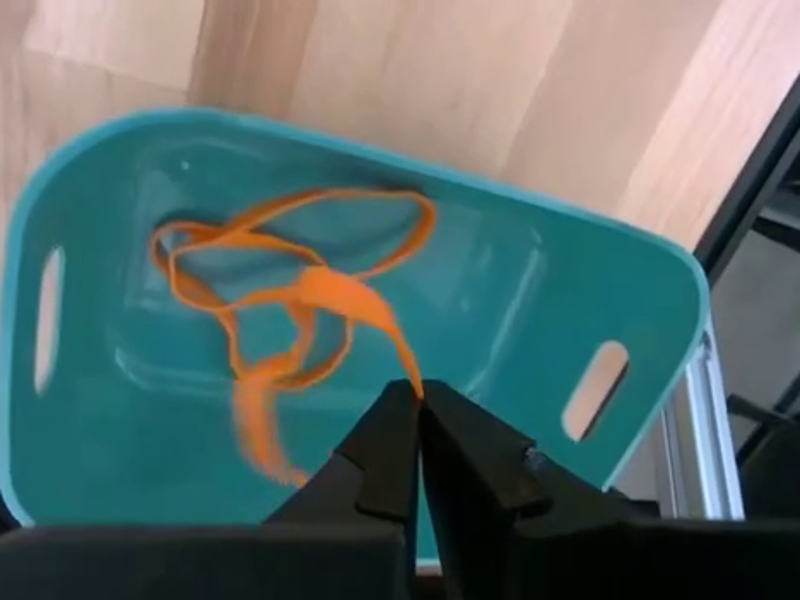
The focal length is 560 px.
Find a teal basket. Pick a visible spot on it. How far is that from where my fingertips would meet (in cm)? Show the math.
Where the fingertips would meet: pixel (411, 409), depth ≈ 11.0 cm
Teal basket: pixel (527, 325), depth ≈ 18.8 cm
Ahead = object depth - fingertip depth = 18.8 - 11.0 = 7.8 cm
Right of the fingertips ≈ 4.6 cm
Down from the fingertips ≈ -1.5 cm
Straight-line distance = √(ahead² + right² + down²) = √(7.8² + 4.6² + (-1.5)²) = 9.2 cm
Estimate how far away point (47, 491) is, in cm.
12.2
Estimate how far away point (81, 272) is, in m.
0.141
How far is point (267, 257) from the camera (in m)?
0.162
